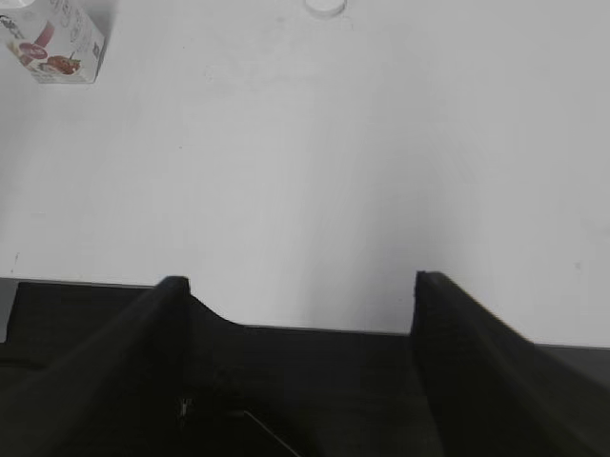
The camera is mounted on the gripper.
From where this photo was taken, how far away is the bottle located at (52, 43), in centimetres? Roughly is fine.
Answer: 36 centimetres
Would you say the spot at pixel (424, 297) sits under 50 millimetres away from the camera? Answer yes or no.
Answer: No
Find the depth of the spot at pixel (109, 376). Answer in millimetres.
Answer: 76 millimetres
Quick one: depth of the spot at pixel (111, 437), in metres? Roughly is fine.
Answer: 0.08 metres
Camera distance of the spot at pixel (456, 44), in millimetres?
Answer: 406 millimetres
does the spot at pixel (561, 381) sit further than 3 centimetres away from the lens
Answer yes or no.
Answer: Yes
